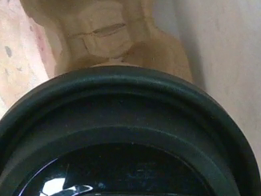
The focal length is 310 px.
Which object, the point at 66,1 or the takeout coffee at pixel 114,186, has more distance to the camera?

the point at 66,1

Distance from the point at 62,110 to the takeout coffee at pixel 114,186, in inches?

roughly 1 in

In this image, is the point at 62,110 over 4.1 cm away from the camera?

yes

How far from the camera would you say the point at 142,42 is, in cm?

roughly 23 cm

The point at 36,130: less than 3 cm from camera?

no

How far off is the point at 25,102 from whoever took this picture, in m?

roughly 0.08 m

